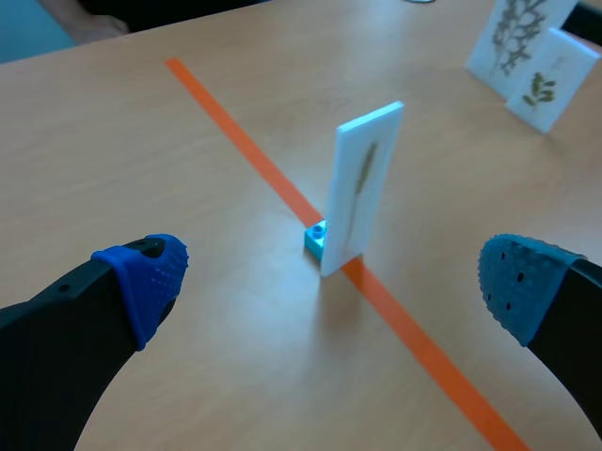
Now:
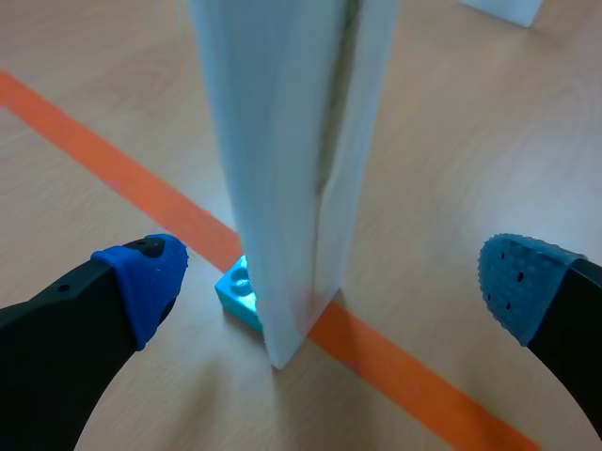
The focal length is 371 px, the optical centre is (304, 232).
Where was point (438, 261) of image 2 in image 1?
[421, 255]
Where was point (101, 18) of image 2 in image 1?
[269, 75]
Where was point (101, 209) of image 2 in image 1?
[253, 185]
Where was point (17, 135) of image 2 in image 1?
[217, 137]
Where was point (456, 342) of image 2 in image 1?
[414, 294]
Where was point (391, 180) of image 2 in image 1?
[410, 208]
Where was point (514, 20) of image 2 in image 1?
[537, 126]
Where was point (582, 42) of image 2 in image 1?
[580, 152]
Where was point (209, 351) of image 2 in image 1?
[292, 262]
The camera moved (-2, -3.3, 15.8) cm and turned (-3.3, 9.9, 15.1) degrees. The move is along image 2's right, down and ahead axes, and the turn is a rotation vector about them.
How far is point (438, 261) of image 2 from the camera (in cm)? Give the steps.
In image 1: (421, 255)
Lens distortion: small
Corrected for the turn = (421, 255) rotated by (3.3, -9.9, -15.1) degrees = (353, 211)
Shift in x = 353 − 438 = -85 px
Pixels from centre = 353 − 304 = 49 px
Depth = (focal length × move right − pixels from centre × move ahead) ÷ shift = (371 × (-2) − 49 × 15.8) ÷ (-85) = (-742 − 774.2) ÷ (-85) = -1516.2 ÷ (-85) = 17.8 cm
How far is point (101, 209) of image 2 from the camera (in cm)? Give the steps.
In image 1: (253, 185)
Lens distortion: small
Corrected for the turn = (253, 185) rotated by (3.3, -9.9, -15.1) degrees = (171, 185)
Shift in x = 171 − 101 = 70 px
Pixels from centre = 171 − 304 = -133 px
Depth = (focal length × move right − pixels from centre × move ahead) ÷ shift = (371 × (-2) − (-133) × 15.8) ÷ 70 = (-742 − (-2101.4)) ÷ 70 = 1359.4 ÷ 70 = 19.4 cm
